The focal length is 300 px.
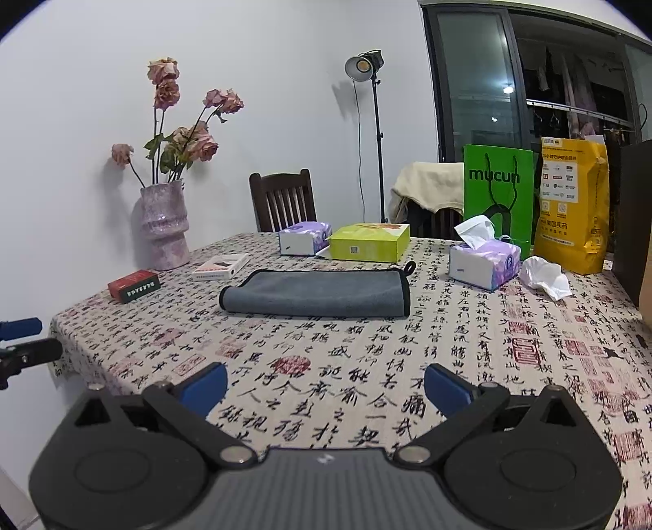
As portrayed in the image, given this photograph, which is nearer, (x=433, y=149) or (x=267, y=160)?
(x=267, y=160)

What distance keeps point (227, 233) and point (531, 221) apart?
1008mm

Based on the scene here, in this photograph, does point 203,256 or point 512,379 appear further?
point 203,256

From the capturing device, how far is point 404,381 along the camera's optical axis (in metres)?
0.295

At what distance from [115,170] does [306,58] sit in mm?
1303

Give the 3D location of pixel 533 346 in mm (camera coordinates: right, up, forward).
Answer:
(260, -66, 315)

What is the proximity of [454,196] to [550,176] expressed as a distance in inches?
36.07

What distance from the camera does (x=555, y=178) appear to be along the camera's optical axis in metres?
0.511

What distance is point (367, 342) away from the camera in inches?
14.57

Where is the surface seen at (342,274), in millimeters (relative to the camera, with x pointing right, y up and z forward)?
(28, 38, 582)

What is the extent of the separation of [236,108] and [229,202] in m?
0.392

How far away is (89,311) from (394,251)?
27.91 inches

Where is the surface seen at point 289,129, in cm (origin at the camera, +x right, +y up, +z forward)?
(-19.2, 81.7, 133.8)

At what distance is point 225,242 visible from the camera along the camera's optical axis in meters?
1.022

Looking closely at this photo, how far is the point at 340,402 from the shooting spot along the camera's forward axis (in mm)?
276

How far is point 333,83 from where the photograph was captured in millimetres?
1633

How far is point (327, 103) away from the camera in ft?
5.312

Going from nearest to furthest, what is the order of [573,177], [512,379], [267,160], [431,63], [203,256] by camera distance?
[512,379], [573,177], [203,256], [267,160], [431,63]

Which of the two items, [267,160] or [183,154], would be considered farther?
[267,160]

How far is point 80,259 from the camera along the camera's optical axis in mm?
596

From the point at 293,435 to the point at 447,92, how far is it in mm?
2313

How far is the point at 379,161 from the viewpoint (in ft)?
6.061

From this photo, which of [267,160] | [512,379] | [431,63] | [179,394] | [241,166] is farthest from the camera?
[431,63]
